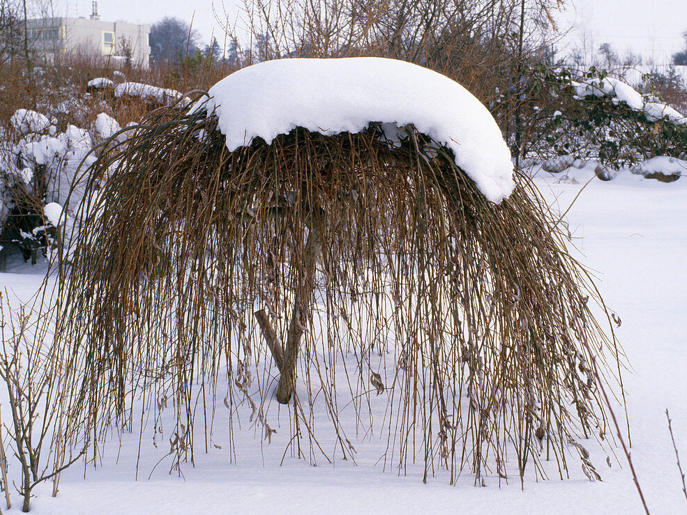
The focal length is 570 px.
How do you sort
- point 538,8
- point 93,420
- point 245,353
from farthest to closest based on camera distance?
point 538,8
point 93,420
point 245,353

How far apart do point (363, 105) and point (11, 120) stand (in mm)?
6633

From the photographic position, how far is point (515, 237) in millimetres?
1863

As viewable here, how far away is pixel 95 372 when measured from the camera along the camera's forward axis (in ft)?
6.96

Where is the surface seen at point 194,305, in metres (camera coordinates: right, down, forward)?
(-0.45, 0.15, 1.74)

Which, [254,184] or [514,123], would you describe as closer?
[254,184]

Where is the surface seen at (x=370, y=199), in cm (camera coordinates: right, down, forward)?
(9, -20, 195)

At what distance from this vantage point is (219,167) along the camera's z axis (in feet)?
5.66

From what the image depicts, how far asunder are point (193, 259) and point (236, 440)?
2.78 feet

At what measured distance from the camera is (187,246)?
177 cm

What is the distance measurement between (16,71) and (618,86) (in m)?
10.8

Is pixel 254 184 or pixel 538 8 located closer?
pixel 254 184

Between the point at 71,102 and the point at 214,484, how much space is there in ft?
24.5

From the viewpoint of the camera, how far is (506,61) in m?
8.15

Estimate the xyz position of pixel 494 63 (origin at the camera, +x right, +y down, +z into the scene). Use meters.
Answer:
(1.92, -2.48, 7.33)

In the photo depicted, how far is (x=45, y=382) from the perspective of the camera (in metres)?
1.88

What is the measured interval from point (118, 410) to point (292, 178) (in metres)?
0.99

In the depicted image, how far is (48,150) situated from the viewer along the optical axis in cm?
618

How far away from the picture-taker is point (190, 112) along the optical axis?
230 cm

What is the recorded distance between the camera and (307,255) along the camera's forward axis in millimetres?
2007

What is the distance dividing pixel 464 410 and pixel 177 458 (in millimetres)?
1239

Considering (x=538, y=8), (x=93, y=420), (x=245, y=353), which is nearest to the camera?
(x=245, y=353)

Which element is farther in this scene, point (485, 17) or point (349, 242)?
point (485, 17)
